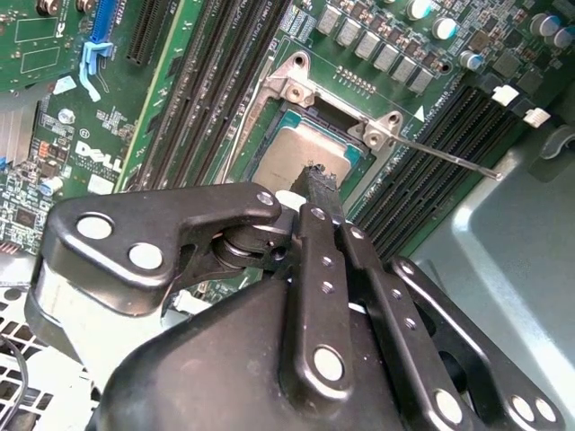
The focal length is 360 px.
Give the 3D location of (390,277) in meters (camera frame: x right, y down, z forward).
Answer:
(0.030, 0.019, 0.103)

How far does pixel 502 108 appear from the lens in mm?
174

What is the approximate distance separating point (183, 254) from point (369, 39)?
12.6 cm

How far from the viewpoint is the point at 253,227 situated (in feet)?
0.347

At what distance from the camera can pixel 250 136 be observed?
187 millimetres

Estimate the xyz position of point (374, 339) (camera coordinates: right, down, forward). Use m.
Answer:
(0.021, 0.030, 0.085)

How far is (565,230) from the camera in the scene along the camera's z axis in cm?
14.8

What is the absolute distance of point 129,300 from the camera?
0.212 ft

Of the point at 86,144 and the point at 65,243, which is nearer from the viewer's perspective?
the point at 65,243

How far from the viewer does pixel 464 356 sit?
3.85 inches

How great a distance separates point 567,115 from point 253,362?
0.189 metres

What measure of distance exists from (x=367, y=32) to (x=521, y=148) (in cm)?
10.4

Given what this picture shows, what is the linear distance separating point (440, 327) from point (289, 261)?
1.95 inches

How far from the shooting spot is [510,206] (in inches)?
7.09

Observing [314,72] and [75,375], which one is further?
[75,375]

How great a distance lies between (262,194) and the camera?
0.375 feet

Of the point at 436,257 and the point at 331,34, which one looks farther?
the point at 436,257
